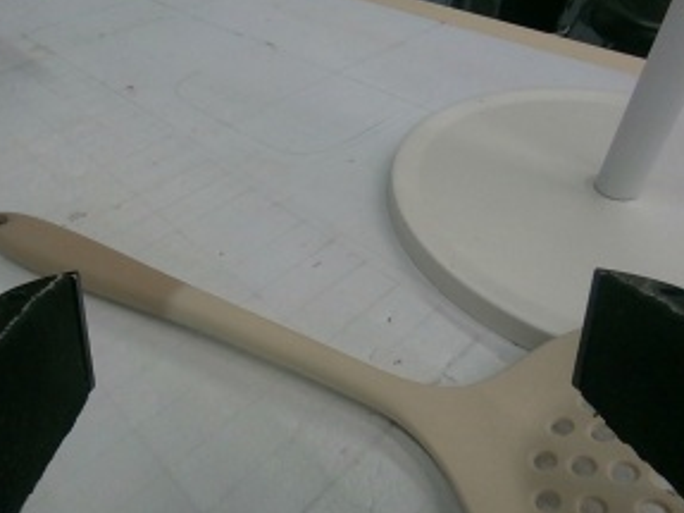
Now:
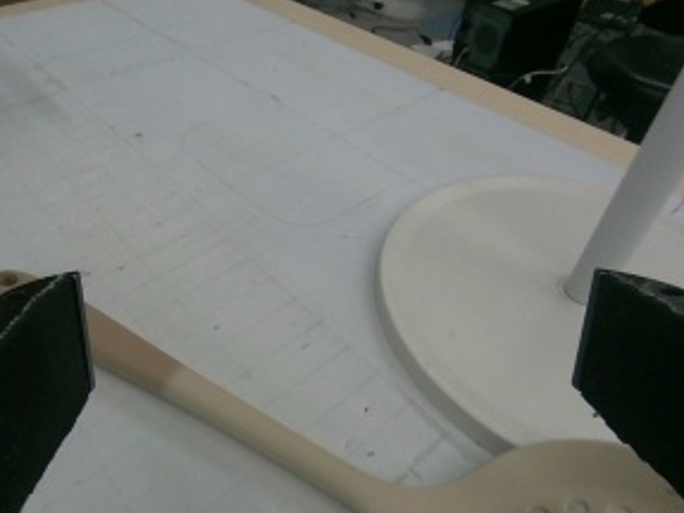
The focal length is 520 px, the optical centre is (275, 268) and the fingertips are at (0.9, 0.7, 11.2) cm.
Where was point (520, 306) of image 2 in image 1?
[548, 207]
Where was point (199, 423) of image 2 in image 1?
[210, 346]
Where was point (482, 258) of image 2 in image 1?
[502, 167]
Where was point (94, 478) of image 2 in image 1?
[96, 405]
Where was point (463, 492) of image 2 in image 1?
[499, 390]
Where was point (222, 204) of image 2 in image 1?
[221, 141]
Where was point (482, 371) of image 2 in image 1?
[512, 268]
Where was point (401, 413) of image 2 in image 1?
[428, 321]
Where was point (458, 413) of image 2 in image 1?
[491, 312]
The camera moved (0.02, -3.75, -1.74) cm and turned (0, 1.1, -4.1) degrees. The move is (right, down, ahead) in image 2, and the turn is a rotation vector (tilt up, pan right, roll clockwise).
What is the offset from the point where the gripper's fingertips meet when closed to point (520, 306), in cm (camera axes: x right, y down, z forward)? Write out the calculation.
Same point in image 1: (548, 207)
Lens distortion: small
With the camera's turn undone = (548, 207) rotated by (0, -1.1, 4.1) degrees = (539, 227)
Disparity in y = 227 - 306 = -79 px
Pixels from centre = 227 - 268 = -41 px
Depth = (focal length * move down - pixels from centre * move ahead) / disparity = (520 * (-3.75) - (-41) * (-1.74)) / (-79) = (-1950 - 71.34) / (-79) = -2021.34 / (-79) = 25.6 cm
Right of the camera = (x - centre x) * depth / focal length = (520 - 275) * 25.6 / 520 = 12.1 cm
Down from the camera = (y - centre y) * depth / focal length = (306 - 268) * 25.6 / 520 = 1.9 cm
From the fingertips = (right, down, depth) - fingertips = (12.1, 1.9, 25.6) - (0.9, 0.7, 11.2) = (11.2, 1.2, 14.4) cm
Between the fingers? no
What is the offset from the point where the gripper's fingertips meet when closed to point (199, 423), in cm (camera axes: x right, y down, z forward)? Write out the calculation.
Same point in image 1: (210, 346)
Lens distortion: small
With the camera's turn undone = (210, 346) rotated by (0, -1.1, 4.1) degrees = (194, 341)
Disparity in y = 341 - 423 = -82 px
Pixels from centre = 341 - 268 = 73 px
Depth = (focal length * move down - pixels from centre * move ahead) / disparity = (520 * (-3.75) - 73 * (-1.74)) / (-82) = (-1950 - (-127.02)) / (-82) = -1822.98 / (-82) = 22.2 cm
Right of the camera = (x - centre x) * depth / focal length = (199 - 275) * 22.2 / 520 = -3.2 cm
Down from the camera = (y - centre y) * depth / focal length = (423 - 268) * 22.2 / 520 = 6.6 cm
From the fingertips = (right, down, depth) - fingertips = (-3.2, 6.6, 22.2) - (0.9, 0.7, 11.2) = (-4.1, 5.9, 11.0) cm
Between the fingers? no
